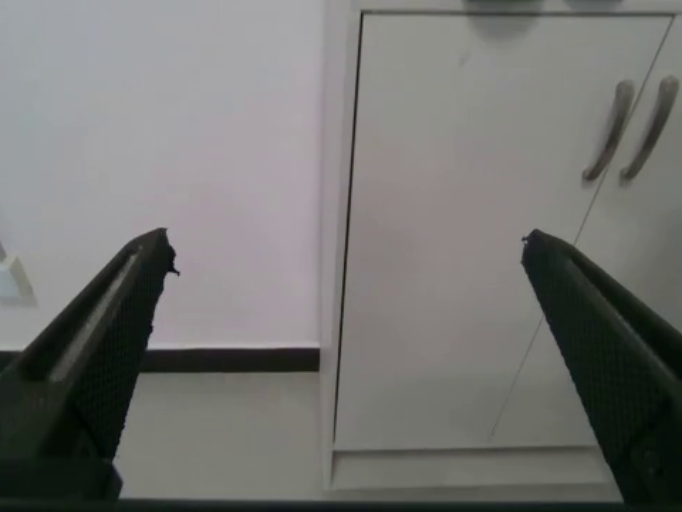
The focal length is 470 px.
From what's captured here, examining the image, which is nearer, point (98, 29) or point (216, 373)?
point (98, 29)

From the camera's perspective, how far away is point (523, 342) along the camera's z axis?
669mm

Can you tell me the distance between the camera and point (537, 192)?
1.699 ft

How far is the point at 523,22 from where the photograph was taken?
41.2cm

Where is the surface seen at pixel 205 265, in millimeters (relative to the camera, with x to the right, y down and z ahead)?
(-269, 18, 889)

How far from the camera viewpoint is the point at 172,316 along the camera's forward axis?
3.134 feet

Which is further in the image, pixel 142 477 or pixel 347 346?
pixel 142 477

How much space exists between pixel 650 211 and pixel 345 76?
39.2 cm

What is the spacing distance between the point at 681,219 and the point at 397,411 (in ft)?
1.522

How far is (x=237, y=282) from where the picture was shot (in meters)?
0.922

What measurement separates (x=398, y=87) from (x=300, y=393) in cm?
77.3

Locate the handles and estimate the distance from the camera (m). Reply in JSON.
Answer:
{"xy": [652, 131], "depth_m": 0.478}

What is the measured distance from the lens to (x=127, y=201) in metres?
0.795

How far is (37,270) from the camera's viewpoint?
0.856 meters

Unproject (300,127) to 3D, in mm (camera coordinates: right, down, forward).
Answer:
(-70, -210, 756)

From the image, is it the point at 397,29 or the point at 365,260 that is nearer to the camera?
the point at 397,29

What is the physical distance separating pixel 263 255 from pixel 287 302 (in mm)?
129

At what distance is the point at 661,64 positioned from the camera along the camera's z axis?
45.2 cm
